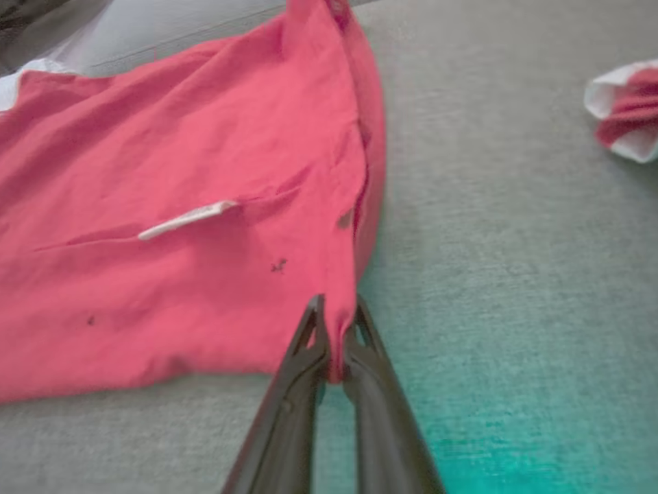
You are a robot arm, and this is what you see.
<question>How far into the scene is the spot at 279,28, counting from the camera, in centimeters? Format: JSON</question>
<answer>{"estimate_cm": 19.4}</answer>
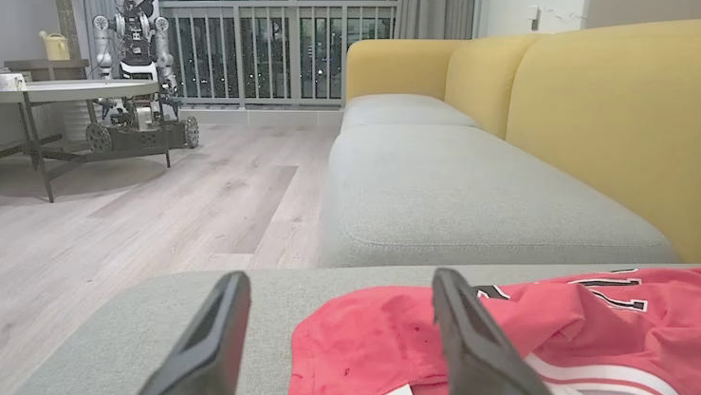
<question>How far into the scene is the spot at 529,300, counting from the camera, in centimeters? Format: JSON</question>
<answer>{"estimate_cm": 30.5}</answer>
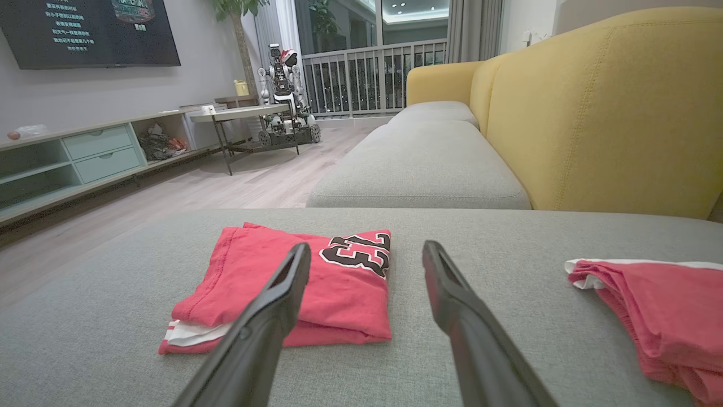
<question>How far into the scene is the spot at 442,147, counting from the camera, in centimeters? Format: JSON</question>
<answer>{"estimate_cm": 94.1}</answer>
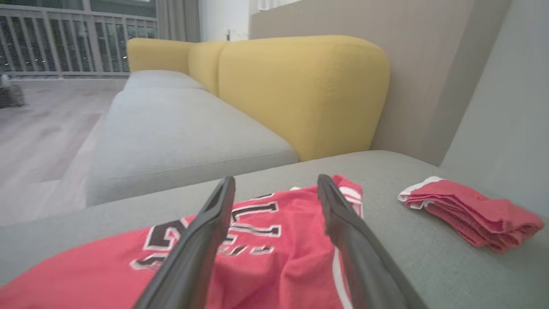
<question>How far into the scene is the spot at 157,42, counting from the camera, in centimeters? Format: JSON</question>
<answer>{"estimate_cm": 213.2}</answer>
